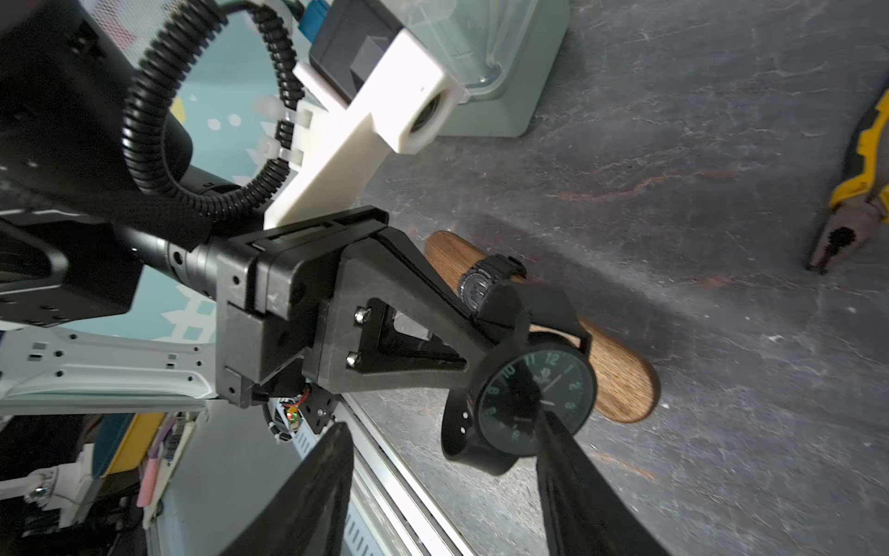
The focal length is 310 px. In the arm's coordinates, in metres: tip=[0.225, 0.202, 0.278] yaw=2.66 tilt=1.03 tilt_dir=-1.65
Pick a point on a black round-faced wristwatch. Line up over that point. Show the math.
Black round-faced wristwatch: at (535, 375)
Going straight down, the gripper lands at: (593, 436)
Gap right in the image: about 0.027 m (measured parallel to the ground, though from here the point appears left of the landing spot)
Gap up in the image: about 0.020 m
Image right, in the arm's axes = (cos(yaw), sin(yaw)) = (cos(2.66), sin(2.66)) = (-0.886, 0.463)
Image up, in the arm's axes = (-sin(yaw), cos(yaw)) = (-0.463, -0.886)
Move = gap right * image right + gap up * image up = 0.027 * (-0.886, 0.463) + 0.020 * (-0.463, -0.886) = (-0.033, -0.005) m
Target = tip + move = (0.225, 0.202) + (-0.033, -0.005) = (0.192, 0.197) m
Length of the move = sqrt((-0.033)^2 + (-0.005)^2) = 0.033 m
Already lined up (within 0.02 m)? 0.033 >= 0.02, so no
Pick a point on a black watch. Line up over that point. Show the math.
Black watch: at (498, 267)
Going straight down, the gripper lands at: (593, 436)
Gap right in the image: about -0.041 m
Gap up in the image: about 0.135 m
Image right, in the arm's axes = (cos(yaw), sin(yaw)) = (cos(2.66), sin(2.66)) = (-0.886, 0.463)
Image up, in the arm's axes = (-sin(yaw), cos(yaw)) = (-0.463, -0.886)
Move = gap right * image right + gap up * image up = -0.041 * (-0.886, 0.463) + 0.135 * (-0.463, -0.886) = (-0.026, -0.139) m
Target = tip + move = (0.225, 0.202) + (-0.026, -0.139) = (0.199, 0.063) m
Length of the move = sqrt((-0.026)^2 + (-0.139)^2) = 0.141 m
Already lined up (within 0.02 m)? 0.141 >= 0.02, so no
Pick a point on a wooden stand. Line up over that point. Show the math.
Wooden stand: at (625, 373)
Going straight down, the gripper lands at: (593, 436)
Gap right in the image: about 0.042 m
Gap up in the image: about 0.040 m
Image right, in the arm's axes = (cos(yaw), sin(yaw)) = (cos(2.66), sin(2.66)) = (-0.886, 0.463)
Image up, in the arm's axes = (-sin(yaw), cos(yaw)) = (-0.463, -0.886)
Move = gap right * image right + gap up * image up = 0.042 * (-0.886, 0.463) + 0.040 * (-0.463, -0.886) = (-0.056, -0.016) m
Target = tip + move = (0.225, 0.202) + (-0.056, -0.016) = (0.169, 0.186) m
Length of the move = sqrt((-0.056)^2 + (-0.016)^2) = 0.058 m
Already lined up (within 0.02 m)? 0.058 >= 0.02, so no
